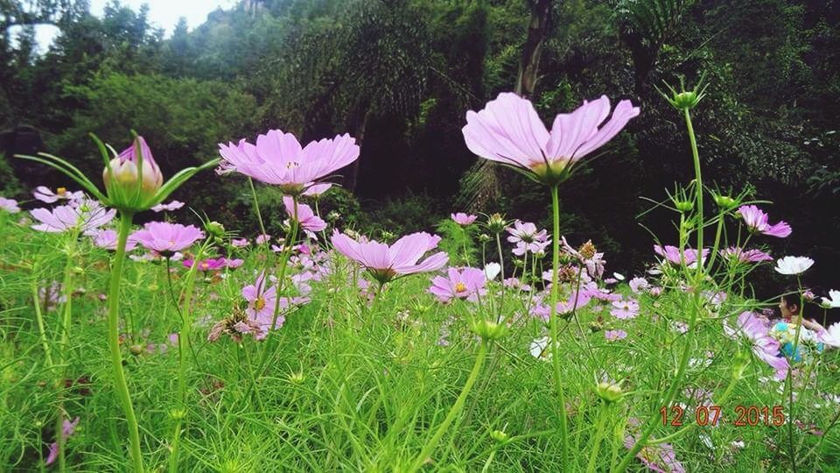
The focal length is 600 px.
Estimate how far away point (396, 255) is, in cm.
28.4
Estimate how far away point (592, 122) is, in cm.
22.5
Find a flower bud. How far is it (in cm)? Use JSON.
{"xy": [133, 177], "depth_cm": 17.8}
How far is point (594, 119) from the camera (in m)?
0.226
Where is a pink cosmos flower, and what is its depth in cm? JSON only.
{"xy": [535, 141], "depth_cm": 22.9}
